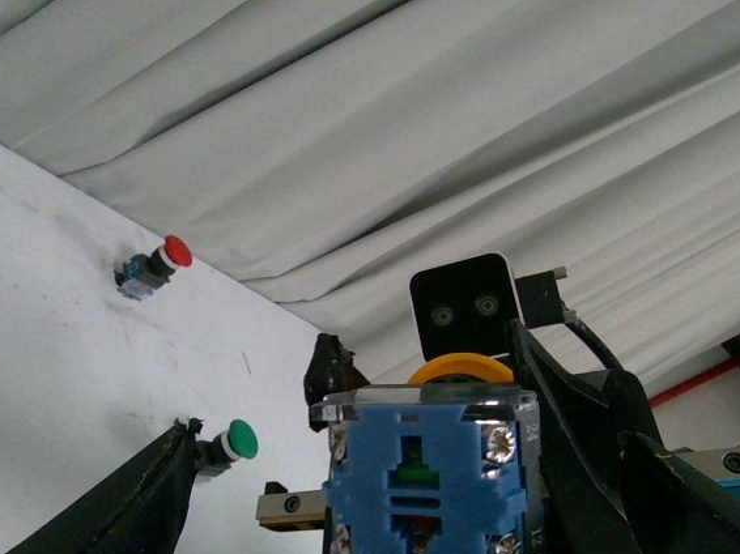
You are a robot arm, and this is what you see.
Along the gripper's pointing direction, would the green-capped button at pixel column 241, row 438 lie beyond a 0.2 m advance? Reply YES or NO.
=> YES.
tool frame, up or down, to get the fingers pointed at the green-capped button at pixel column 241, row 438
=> Down.
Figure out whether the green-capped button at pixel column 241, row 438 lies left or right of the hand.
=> left
